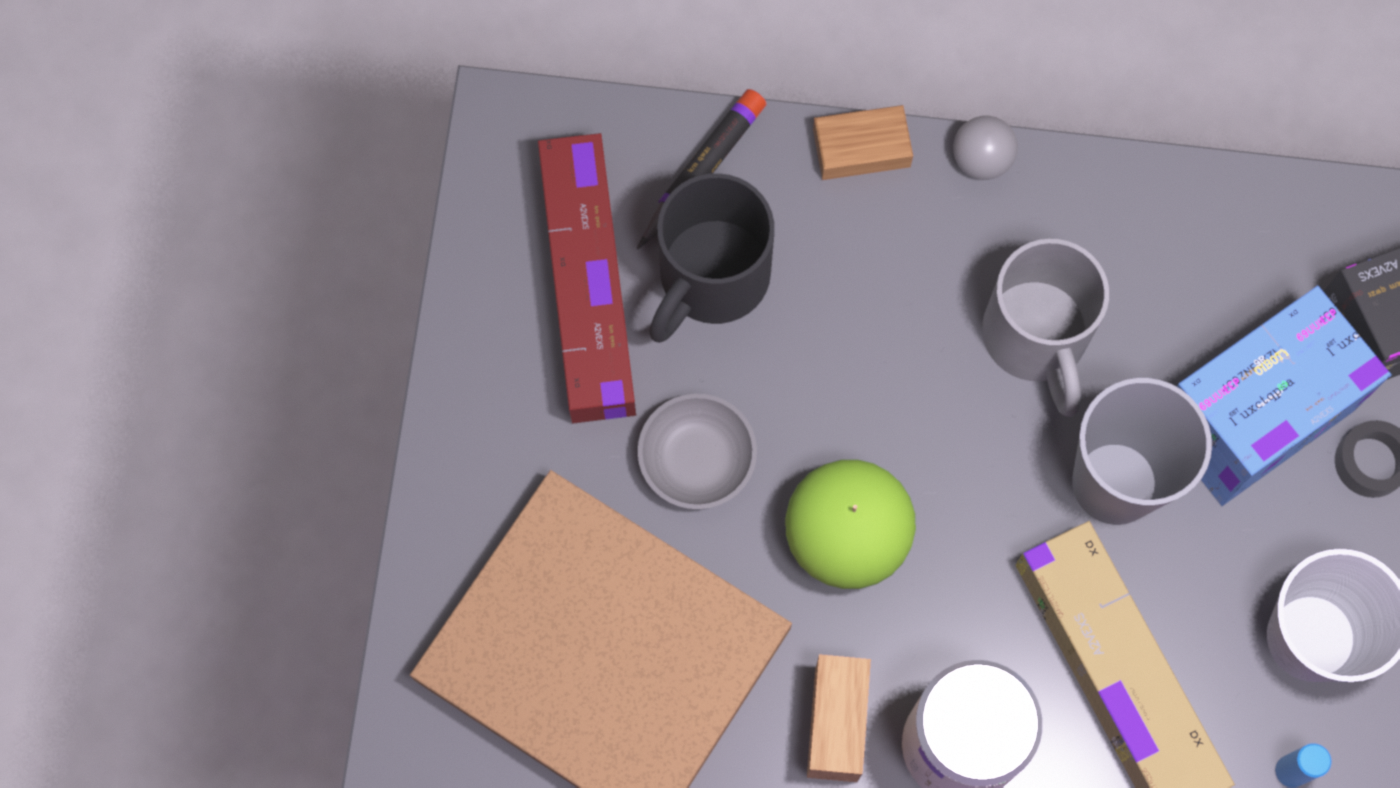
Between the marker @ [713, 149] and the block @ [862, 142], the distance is 0.3 ft.
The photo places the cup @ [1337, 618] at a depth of 4.8 ft.
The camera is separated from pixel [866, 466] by 4.7 ft.
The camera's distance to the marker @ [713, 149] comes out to 5.0 ft.
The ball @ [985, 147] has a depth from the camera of 4.9 ft.
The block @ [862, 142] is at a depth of 5.0 ft.
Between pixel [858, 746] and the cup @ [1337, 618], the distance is 1.1 ft.
